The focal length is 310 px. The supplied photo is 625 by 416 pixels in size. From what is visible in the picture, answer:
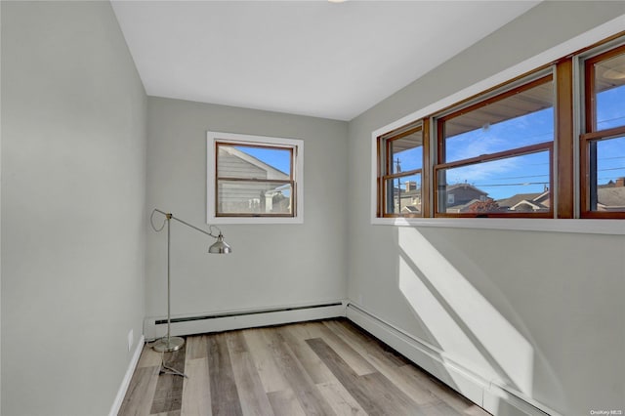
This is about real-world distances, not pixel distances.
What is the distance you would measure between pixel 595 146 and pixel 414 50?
138 cm

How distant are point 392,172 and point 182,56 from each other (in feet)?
7.69

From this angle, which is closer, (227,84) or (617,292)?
(617,292)

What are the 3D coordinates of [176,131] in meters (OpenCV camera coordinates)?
(-1.53, -0.86, 3.46)

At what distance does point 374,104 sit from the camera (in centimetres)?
359

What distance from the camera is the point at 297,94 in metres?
3.29

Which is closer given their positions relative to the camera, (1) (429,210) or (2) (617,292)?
(2) (617,292)

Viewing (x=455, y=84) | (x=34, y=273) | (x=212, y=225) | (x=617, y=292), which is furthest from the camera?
(x=212, y=225)

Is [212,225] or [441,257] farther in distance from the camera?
[212,225]

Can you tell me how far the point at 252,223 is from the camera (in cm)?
374

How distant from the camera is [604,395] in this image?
1566 mm

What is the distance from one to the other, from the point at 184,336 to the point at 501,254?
10.5ft

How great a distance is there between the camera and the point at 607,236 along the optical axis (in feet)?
5.10

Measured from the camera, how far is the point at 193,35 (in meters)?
2.26

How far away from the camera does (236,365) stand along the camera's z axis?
277 centimetres

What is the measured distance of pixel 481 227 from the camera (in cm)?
222

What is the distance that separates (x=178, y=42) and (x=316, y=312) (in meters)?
3.26

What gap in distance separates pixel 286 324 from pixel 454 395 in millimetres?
2036

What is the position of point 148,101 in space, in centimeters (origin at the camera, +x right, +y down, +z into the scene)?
(-178, -117, 337)

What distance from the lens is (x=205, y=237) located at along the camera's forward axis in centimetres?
354

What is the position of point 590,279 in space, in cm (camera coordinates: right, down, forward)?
(147, 38, 163)

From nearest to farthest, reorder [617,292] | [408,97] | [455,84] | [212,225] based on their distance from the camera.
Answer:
[617,292] < [455,84] < [408,97] < [212,225]

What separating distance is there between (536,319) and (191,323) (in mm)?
3199
